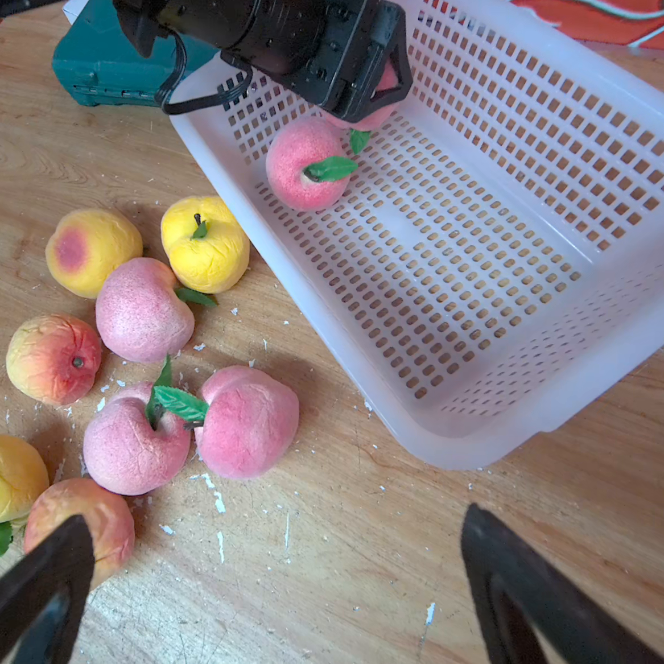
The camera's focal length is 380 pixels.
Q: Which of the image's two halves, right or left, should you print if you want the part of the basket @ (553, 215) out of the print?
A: Left.
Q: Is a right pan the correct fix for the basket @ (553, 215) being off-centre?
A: Yes.
